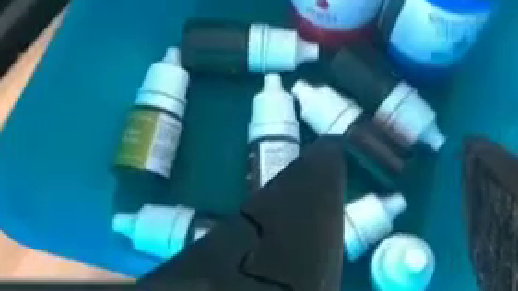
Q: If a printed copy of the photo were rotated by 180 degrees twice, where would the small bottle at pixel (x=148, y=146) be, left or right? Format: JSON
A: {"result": "left"}
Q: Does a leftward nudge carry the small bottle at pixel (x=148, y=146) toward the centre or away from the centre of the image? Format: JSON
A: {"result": "away from the centre"}
